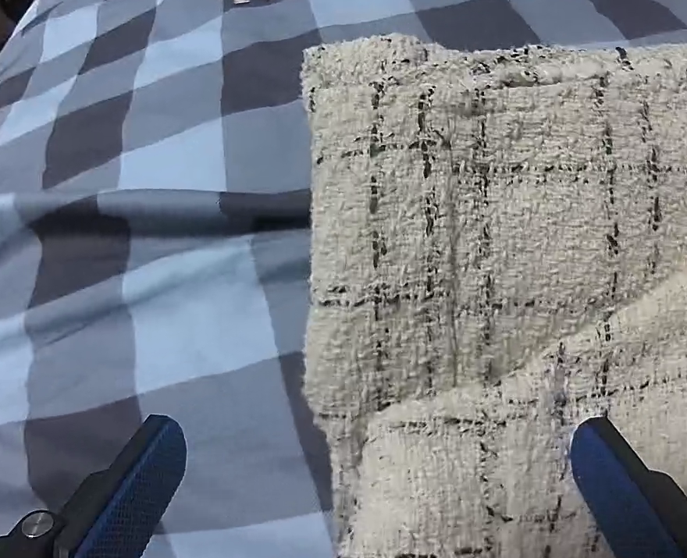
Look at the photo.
Operator: Is the spot at (x=108, y=153) nearer than 8.6 in to the camera or not? (yes/no)
Robot: No
Operator: checking depth order, the spot at (x=57, y=263) or the spot at (x=128, y=136) nearer the camera?
Robot: spot at (x=57, y=263)
Operator: checking depth order, the spot at (x=44, y=94) or the spot at (x=5, y=409) nearer the camera?
Robot: spot at (x=5, y=409)
Operator: How far is the spot at (x=108, y=153) located from the spot at (x=57, y=263)? (Unit: inches)
Robot: 3.3
Operator: Please report the distance between the lens and the spot at (x=48, y=351). (Unit: inches)
Robot: 9.0
Operator: What is the depth value of the spot at (x=320, y=36)? (Unit: inches)
Robot: 12.3
